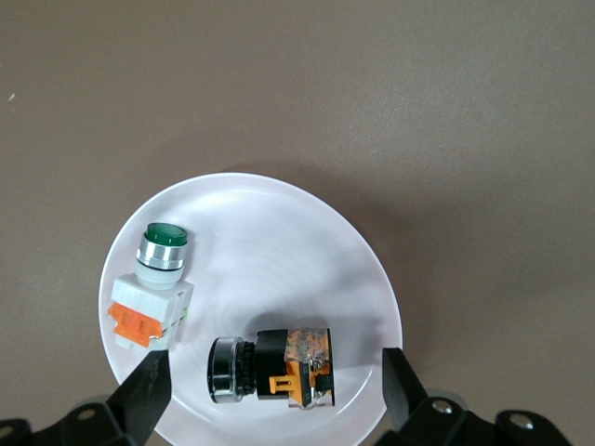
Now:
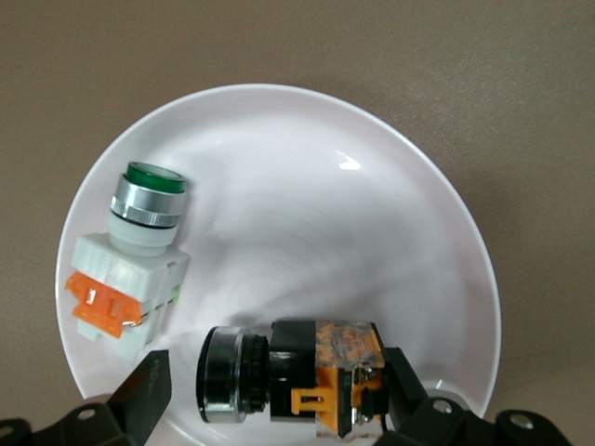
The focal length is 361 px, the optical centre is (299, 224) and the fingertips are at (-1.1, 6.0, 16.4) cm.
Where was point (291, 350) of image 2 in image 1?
[270, 351]
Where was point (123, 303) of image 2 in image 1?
[149, 323]
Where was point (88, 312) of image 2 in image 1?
[125, 330]
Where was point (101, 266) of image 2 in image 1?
[132, 298]
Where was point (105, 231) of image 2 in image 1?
[133, 272]
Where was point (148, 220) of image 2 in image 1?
[163, 266]
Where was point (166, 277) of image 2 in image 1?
[178, 303]
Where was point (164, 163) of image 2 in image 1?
[171, 220]
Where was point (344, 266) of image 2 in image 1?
[302, 290]
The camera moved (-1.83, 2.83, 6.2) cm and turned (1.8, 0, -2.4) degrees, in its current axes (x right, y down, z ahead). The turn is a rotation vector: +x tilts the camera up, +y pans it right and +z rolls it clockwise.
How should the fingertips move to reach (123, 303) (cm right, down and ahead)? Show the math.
Match in image 1: (149, 323)
Lens distortion: small
Corrected for the turn = (149, 323) rotated by (-1.8, 0, 2.4) degrees = (143, 329)
Shift in y = 329 − 303 = 26 px
Pixels from centre = 329 − 224 = 105 px
Depth = (focal length × move down − pixels from centre × move ahead) / shift = (361 × 2.83 − 105 × 6.2) / 26 = (1021.63 − 651) / 26 = 370.63 / 26 = 14.3 cm
Right of the camera = (x − centre x) × depth / focal length = (123 − 299) × 14.3 / 361 = -7.0 cm
Down from the camera = (y − centre y) × depth / focal length = (303 − 224) × 14.3 / 361 = 3.1 cm
From the fingertips = (right, down, depth) − fingertips = (-7.0, 3.1, 14.3) − (-1.1, 6.0, 16.4) = (-5.9, -2.9, -2.1) cm
Would the fingertips close on that exact spot? no
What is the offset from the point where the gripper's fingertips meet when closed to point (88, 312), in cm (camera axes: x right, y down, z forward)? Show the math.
Match in image 1: (125, 330)
Lens distortion: small
Corrected for the turn = (125, 330) rotated by (-1.8, 0, 2.4) degrees = (119, 335)
Shift in x = 119 − 88 = 31 px
Pixels from centre = 119 − 299 = -180 px
Depth = (focal length × move right − pixels from centre × move ahead) / shift = (361 × (-1.83) − (-180) × 6.2) / 31 = (-660.63 − (-1116)) / 31 = 455.37 / 31 = 14.7 cm
Right of the camera = (x − centre x) × depth / focal length = (88 − 299) × 14.7 / 361 = -8.6 cm
Down from the camera = (y − centre y) × depth / focal length = (312 − 224) × 14.7 / 361 = 3.6 cm
From the fingertips = (right, down, depth) − fingertips = (-8.6, 3.6, 14.7) − (-1.1, 6.0, 16.4) = (-7.5, -2.4, -1.7) cm
Would the fingertips close on that exact spot? no
